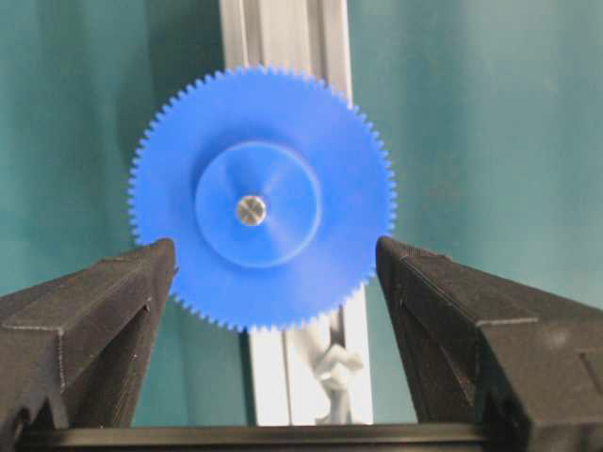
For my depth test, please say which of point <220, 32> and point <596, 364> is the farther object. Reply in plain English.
Looking at point <220, 32> and point <596, 364>, the one further back is point <220, 32>.

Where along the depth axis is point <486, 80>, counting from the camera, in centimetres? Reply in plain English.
The z-distance from the camera to point <486, 80> is 28.6 cm.

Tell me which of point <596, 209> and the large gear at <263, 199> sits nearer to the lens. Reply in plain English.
Checking point <596, 209> against the large gear at <263, 199>, the one with less depth is the large gear at <263, 199>.

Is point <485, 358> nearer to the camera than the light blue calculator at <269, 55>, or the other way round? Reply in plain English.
I don't see any light blue calculator in this image.

